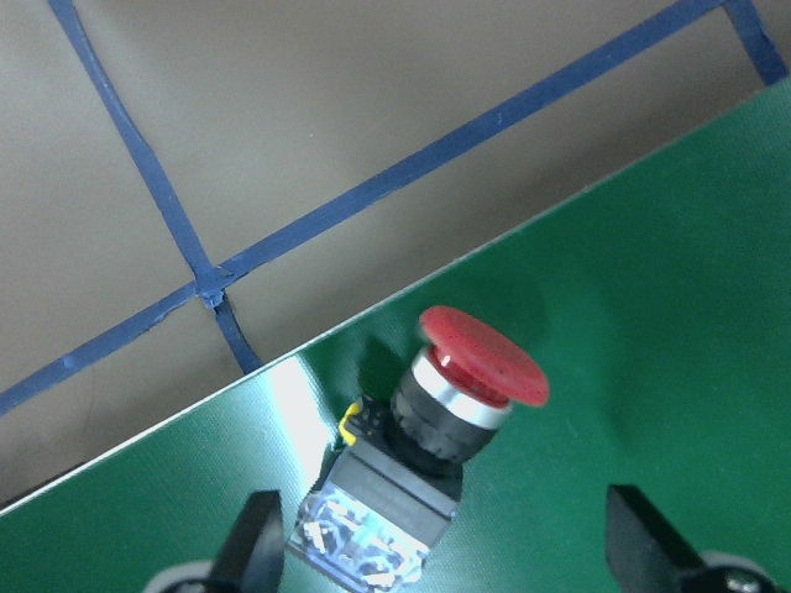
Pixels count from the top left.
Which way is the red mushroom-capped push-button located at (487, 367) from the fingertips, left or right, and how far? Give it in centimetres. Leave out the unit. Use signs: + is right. 1.1
